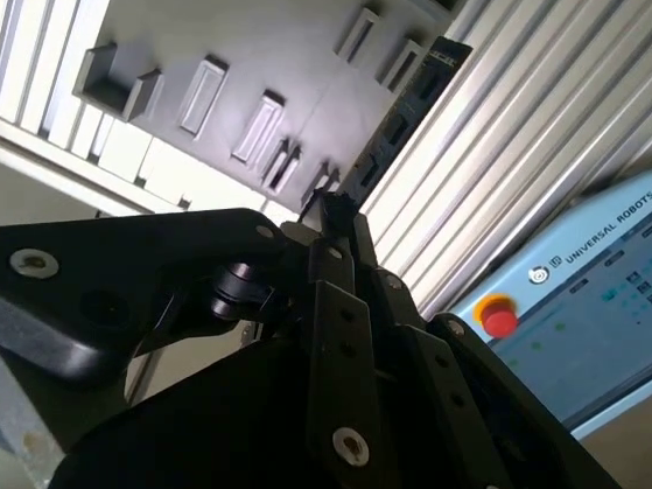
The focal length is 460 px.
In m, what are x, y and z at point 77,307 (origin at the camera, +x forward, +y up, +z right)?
(0.068, -0.009, -0.037)

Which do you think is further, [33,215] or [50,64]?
[33,215]

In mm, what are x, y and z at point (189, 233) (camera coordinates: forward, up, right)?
(96, 2, -29)

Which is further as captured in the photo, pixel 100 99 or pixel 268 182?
pixel 268 182

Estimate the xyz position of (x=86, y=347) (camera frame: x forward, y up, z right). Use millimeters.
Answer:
(64, -14, -33)

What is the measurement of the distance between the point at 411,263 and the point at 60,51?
0.325 m

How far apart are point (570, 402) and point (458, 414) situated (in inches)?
18.27

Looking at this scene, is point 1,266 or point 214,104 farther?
point 214,104

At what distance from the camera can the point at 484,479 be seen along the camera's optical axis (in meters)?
0.066

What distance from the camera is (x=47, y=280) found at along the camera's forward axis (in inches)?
2.71

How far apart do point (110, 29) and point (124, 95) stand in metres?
0.044

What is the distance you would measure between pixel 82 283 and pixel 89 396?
17 millimetres

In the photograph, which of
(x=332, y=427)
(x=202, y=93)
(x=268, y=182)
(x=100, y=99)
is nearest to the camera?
(x=332, y=427)

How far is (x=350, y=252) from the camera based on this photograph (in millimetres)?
138

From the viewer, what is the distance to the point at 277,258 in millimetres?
107

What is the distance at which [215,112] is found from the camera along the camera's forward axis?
34.3cm

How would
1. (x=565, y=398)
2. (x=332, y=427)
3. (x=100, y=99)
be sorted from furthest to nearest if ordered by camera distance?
1. (x=565, y=398)
2. (x=100, y=99)
3. (x=332, y=427)

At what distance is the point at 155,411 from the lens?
0.063 m

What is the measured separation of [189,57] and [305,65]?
0.270ft

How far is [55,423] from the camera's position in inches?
2.41

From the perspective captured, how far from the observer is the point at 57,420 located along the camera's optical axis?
62 mm

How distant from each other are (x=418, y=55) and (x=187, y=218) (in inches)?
10.19

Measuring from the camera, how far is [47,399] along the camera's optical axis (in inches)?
2.49
